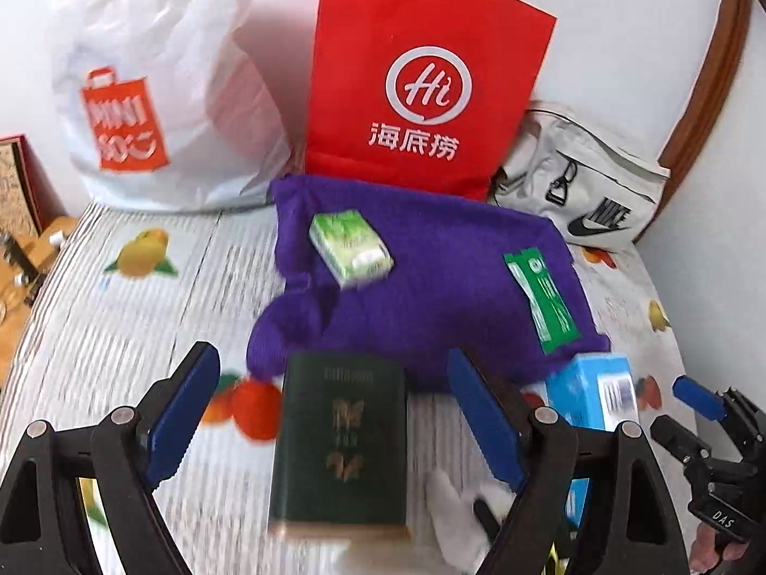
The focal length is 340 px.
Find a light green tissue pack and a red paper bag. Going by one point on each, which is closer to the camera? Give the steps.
Light green tissue pack: at (344, 238), depth ≈ 31.3 cm
Red paper bag: at (425, 64), depth ≈ 26.8 cm
Comparison: 26.8 < 31.3
Closer: red paper bag
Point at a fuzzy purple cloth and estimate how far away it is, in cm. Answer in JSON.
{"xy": [449, 292], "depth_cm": 32.7}
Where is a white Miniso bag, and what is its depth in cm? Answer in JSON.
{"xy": [171, 120], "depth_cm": 22.9}
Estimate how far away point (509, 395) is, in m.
0.078
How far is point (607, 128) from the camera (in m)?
0.338
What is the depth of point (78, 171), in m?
0.303
